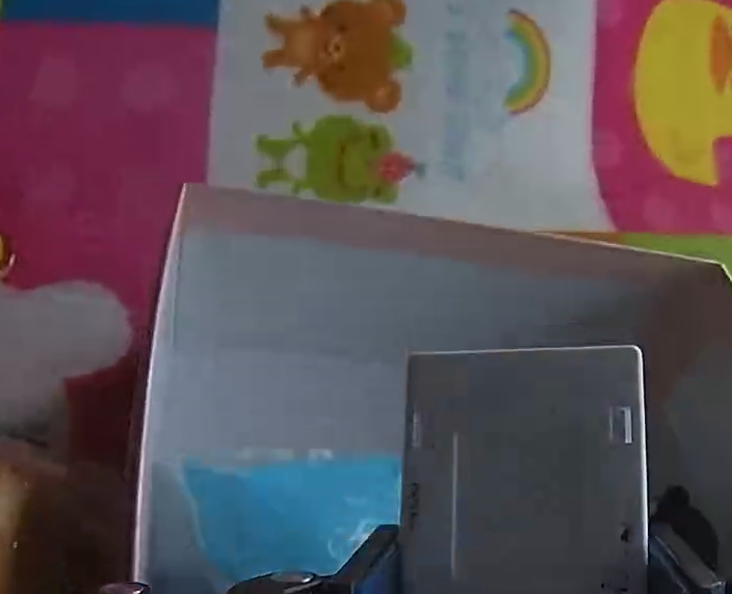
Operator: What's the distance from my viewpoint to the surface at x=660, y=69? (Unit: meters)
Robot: 0.415 meters
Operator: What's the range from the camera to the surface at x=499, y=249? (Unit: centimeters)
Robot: 25.5 centimeters
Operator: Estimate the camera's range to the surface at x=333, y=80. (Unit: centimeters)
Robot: 35.0 centimeters
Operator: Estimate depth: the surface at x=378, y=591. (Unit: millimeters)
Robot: 109 millimeters
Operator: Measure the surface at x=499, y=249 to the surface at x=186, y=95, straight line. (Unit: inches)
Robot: 6.3 inches
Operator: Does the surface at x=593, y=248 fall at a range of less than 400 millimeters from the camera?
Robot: yes
